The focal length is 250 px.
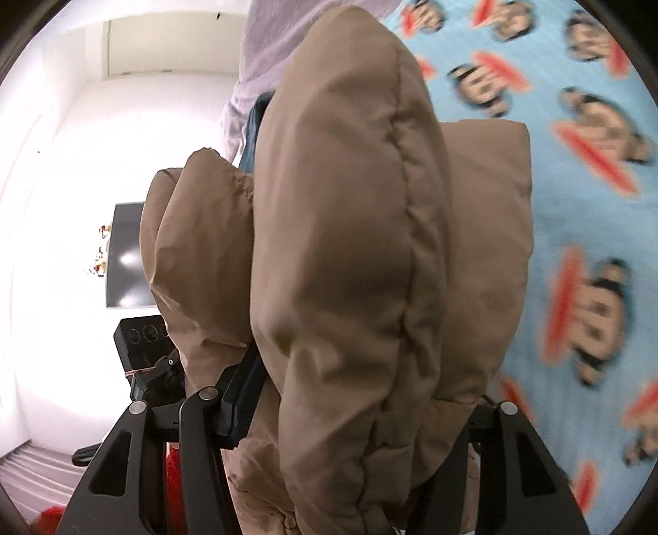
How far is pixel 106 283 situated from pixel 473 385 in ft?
5.909

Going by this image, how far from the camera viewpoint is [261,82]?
0.612m

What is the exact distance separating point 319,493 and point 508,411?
0.225 ft

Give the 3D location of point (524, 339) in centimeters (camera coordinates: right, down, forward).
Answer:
(14.1, 4.1, 13.1)

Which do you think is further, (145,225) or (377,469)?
(145,225)

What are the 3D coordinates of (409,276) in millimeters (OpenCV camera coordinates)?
(18, -1, 50)

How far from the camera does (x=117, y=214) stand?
1.269m

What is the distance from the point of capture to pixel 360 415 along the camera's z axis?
49mm

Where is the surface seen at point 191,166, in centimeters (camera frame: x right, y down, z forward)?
(-6.1, -5.3, 9.8)

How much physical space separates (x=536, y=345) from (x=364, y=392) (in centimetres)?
15.5

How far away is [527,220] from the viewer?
0.061m

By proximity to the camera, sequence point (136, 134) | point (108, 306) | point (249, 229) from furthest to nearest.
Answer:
1. point (136, 134)
2. point (108, 306)
3. point (249, 229)

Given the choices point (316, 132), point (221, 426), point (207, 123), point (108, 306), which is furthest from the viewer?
point (207, 123)

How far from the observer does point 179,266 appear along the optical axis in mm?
90

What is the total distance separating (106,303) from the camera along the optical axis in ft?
3.805

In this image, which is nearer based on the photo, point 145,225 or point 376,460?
point 376,460

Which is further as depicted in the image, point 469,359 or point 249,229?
point 249,229

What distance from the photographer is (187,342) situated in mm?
106

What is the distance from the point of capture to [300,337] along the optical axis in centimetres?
5.7

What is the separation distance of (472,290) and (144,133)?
2.403m

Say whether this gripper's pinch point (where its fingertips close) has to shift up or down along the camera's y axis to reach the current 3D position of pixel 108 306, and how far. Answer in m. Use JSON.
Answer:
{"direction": "down", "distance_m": 0.124}

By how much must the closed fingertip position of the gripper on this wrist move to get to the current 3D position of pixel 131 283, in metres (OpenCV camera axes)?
(-1.207, -0.022, 1.149)

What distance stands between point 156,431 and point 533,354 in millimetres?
212

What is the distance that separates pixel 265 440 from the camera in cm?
8.2

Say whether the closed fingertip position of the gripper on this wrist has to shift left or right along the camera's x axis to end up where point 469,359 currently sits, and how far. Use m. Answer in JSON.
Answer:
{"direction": "right", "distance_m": 0.042}

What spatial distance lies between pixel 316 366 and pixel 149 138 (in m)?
2.346

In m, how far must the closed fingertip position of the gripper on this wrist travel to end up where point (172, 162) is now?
2.117
